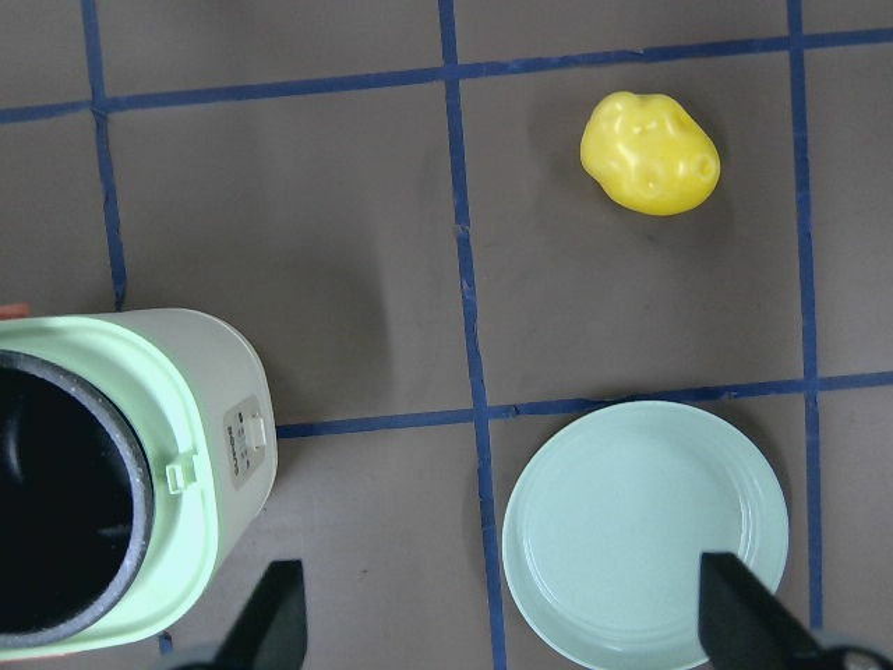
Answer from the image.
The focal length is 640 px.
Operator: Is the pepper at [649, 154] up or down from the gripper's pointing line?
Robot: Go up.
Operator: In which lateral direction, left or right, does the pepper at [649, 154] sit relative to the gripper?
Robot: The answer is right.
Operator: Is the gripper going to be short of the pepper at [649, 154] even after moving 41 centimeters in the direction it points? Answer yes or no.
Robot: No
